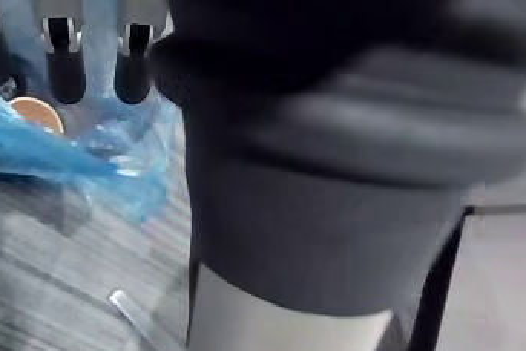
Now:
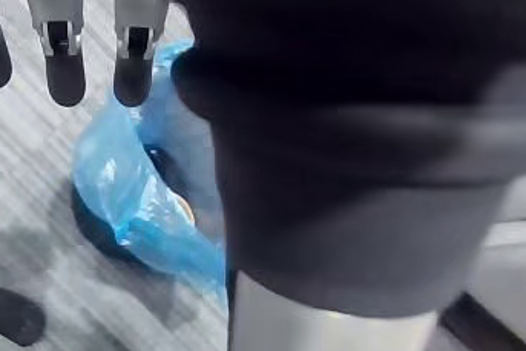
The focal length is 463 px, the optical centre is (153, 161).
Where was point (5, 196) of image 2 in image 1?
out of view
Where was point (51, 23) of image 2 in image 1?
on the gripper
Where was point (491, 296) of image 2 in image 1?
hidden
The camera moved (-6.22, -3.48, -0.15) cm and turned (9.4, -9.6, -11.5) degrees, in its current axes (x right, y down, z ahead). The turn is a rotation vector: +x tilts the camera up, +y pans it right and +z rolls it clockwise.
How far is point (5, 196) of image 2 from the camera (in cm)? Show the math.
Same point in image 1: out of view, so can't triangulate
Depth by eye: about 58.2 cm
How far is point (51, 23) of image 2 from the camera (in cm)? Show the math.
Same point in image 1: it moves with the camera, so can't triangulate
Depth by eye: about 14.1 cm
